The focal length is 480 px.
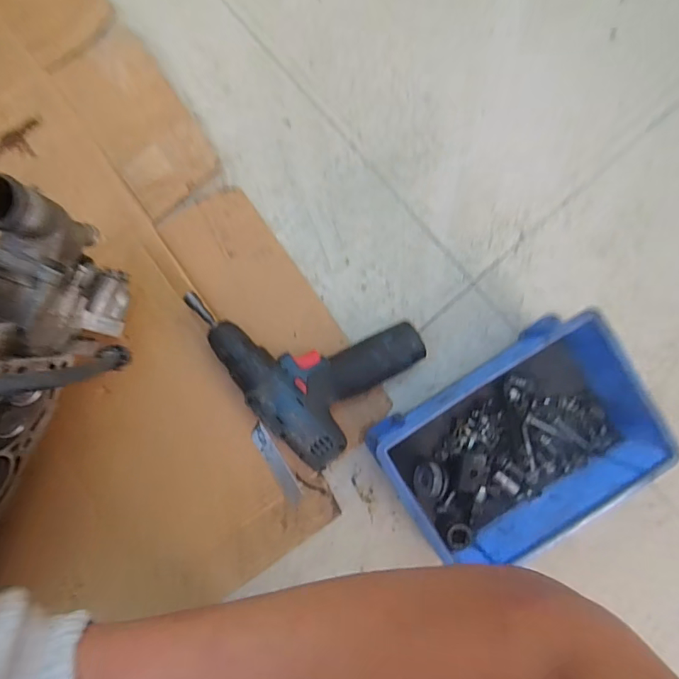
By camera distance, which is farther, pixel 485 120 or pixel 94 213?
pixel 485 120

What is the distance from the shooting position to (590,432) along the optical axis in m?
0.531

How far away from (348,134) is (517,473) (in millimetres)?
415

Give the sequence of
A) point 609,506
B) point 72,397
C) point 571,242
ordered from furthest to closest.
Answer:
point 571,242
point 72,397
point 609,506

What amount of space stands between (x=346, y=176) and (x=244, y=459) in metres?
0.335

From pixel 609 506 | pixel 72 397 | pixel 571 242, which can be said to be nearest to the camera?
pixel 609 506

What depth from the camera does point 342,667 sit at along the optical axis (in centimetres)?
21.6

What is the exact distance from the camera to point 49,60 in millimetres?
535

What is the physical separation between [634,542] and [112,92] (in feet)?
2.513

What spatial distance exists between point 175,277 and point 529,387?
40.0 centimetres

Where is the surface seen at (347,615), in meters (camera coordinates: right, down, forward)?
(0.004, 0.136, 0.227)

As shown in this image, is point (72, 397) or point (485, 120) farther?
point (485, 120)

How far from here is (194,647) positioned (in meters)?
0.213

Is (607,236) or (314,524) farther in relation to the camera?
(607,236)

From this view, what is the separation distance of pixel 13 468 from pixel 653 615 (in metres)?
0.675

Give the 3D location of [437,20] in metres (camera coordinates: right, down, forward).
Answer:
(0.108, -0.358, 0.573)

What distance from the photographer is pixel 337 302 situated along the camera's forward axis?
539 millimetres

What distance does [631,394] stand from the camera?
1.572 ft

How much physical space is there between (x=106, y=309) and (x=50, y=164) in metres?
0.218

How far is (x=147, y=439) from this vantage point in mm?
510

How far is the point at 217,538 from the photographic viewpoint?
1.615 feet

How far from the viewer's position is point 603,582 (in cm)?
52.5

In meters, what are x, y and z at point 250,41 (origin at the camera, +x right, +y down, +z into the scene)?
(-0.100, -0.328, 0.544)
